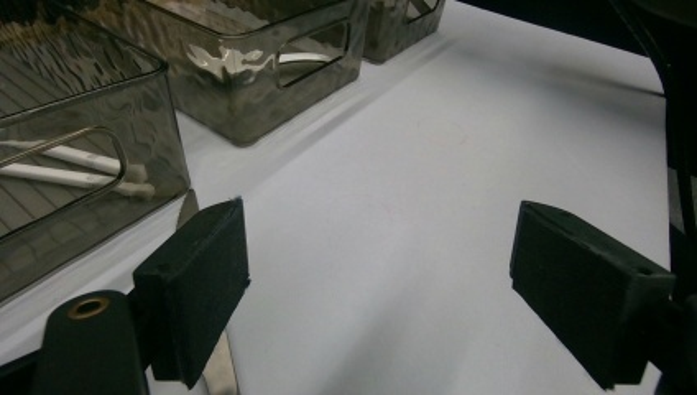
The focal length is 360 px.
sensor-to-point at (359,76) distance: 0.341 m.
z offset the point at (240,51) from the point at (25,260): 0.050 m.
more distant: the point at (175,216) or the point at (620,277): The point at (175,216).
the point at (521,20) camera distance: 0.517 m.
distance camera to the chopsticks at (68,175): 0.197 m.
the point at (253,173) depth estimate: 0.233 m.
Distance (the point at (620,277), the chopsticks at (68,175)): 0.247 m.
